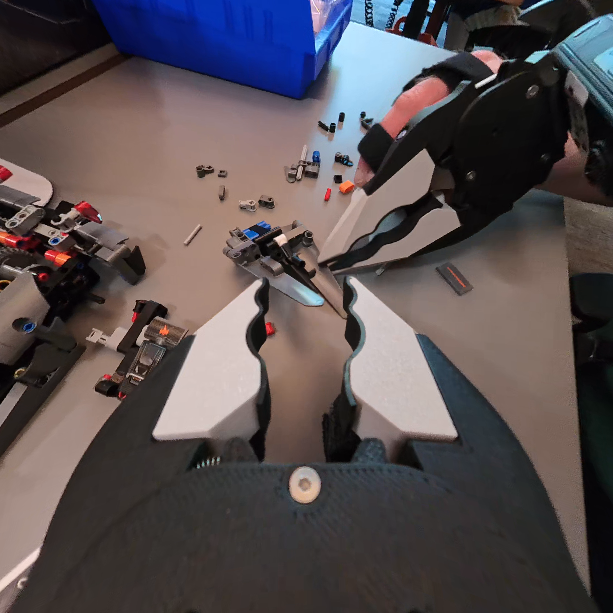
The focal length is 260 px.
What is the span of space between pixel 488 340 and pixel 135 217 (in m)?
0.32

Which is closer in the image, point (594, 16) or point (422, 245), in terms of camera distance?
point (422, 245)

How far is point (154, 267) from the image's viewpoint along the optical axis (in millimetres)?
210

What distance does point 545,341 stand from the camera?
213 millimetres

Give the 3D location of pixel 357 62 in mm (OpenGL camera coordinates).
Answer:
(80, 385, -407)

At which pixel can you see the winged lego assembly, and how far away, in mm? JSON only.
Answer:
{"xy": [275, 255], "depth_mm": 186}

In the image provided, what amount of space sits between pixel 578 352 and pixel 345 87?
421 mm

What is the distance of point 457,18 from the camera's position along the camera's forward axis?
127.7 centimetres

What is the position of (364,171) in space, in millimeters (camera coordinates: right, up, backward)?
(46, 106, -202)

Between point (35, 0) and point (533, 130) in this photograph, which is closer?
point (533, 130)

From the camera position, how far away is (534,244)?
0.26 meters

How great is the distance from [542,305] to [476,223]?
0.12 meters

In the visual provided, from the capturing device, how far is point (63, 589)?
38mm

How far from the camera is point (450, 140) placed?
149 mm

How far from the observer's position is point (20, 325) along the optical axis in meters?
0.14

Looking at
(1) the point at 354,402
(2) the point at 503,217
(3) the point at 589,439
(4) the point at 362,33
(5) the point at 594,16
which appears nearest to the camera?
(1) the point at 354,402

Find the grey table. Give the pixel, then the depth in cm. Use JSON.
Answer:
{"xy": [132, 132], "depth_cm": 28.2}

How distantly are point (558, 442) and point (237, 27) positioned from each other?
0.49m

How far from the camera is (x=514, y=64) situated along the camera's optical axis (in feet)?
0.42
